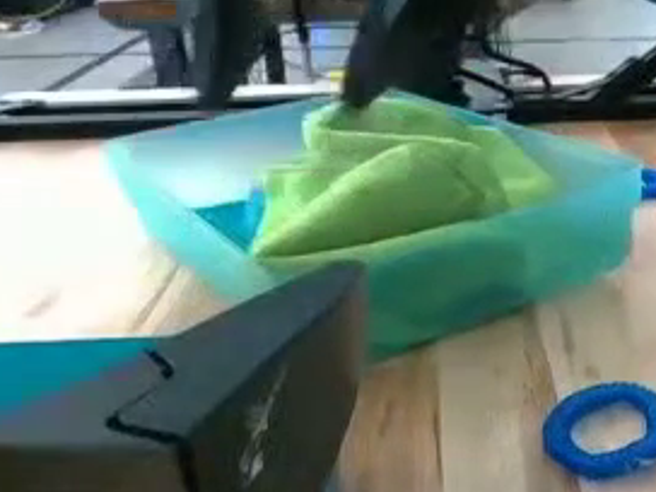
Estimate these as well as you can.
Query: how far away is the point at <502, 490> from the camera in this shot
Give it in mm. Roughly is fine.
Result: 287 millimeters
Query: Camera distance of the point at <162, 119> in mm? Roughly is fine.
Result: 749 millimeters
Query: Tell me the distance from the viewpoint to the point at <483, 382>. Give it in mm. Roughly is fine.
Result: 343 millimeters
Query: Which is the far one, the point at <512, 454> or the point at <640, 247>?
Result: the point at <640, 247>
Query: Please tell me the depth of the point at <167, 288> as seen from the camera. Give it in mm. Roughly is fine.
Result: 488 millimeters
